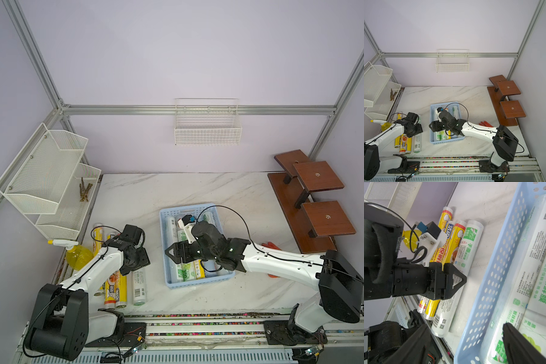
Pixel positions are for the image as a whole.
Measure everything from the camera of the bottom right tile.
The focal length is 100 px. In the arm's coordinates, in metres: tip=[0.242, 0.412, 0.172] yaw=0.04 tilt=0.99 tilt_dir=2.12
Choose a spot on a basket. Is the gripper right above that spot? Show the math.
Basket: pixel (494, 279)
Spot straight below the gripper: (502, 321)
Error right in the image ≈ -0.004 m
Error up in the image ≈ 0.067 m
Image right, in the arm's axes = (cos(yaw), sin(yaw)) = (cos(0.04), sin(0.04)) = (0.999, 0.040)
Image up, in the arm's axes = (-sin(yaw), cos(yaw)) = (-0.040, 0.999)
Move = error right · image right + error up · image up = -0.004 · (0.999, 0.040) + 0.067 · (-0.040, 0.999) = (-0.007, 0.067) m
Goal = tip + move = (0.242, 0.412) + (-0.007, 0.067) = (0.235, 0.479) m
Length of the move = √((-0.007)² + 0.067²) = 0.067 m
Lined up (within 0.02 m)? 0.067 ≥ 0.02, so no
